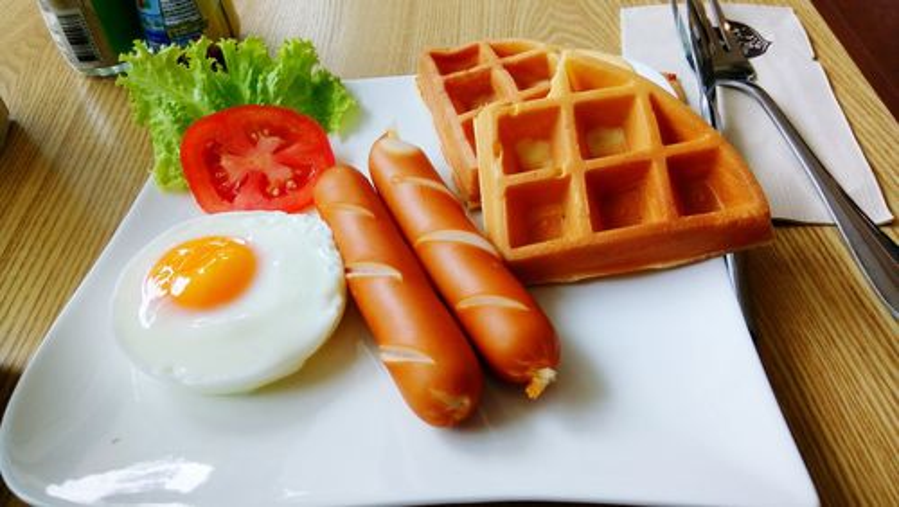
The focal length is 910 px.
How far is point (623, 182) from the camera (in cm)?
35.9
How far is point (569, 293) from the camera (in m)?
0.334
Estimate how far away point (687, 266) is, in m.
0.338
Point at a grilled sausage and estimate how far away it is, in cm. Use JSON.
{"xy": [466, 268], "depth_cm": 31.2}
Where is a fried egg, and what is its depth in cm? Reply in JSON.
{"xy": [231, 299], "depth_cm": 31.8}
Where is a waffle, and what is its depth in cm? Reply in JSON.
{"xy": [612, 178], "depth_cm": 35.5}
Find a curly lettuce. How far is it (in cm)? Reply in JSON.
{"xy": [223, 87], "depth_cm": 41.0}
